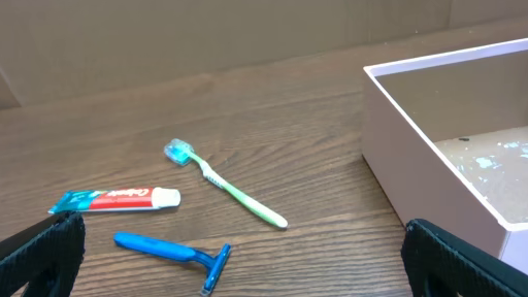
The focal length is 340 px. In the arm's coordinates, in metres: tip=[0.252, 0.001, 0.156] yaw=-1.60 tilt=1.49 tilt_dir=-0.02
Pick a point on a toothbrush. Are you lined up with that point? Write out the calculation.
Toothbrush: at (225, 187)
Where the gripper would land if it went straight down: below the picture
Error right in the picture ~ -0.043 m
Error up in the picture ~ 0.195 m
Picture right, in the arm's axes = (cos(yaw), sin(yaw)) = (cos(-1.60), sin(-1.60)) = (-0.029, -1.000)
Picture up, in the arm's axes = (-sin(yaw), cos(yaw)) = (1.000, -0.029)
Move = error right * picture right + error up * picture up = -0.043 * (-0.029, -1.000) + 0.195 * (1.000, -0.029) = (0.196, 0.037) m
New position = tip + move = (0.252, 0.001) + (0.196, 0.037) = (0.448, 0.038) m
Distance to move = sqrt(0.196**2 + 0.037**2) = 0.199 m
Lined up (within 0.02 m)? 0.199 >= 0.02, so no
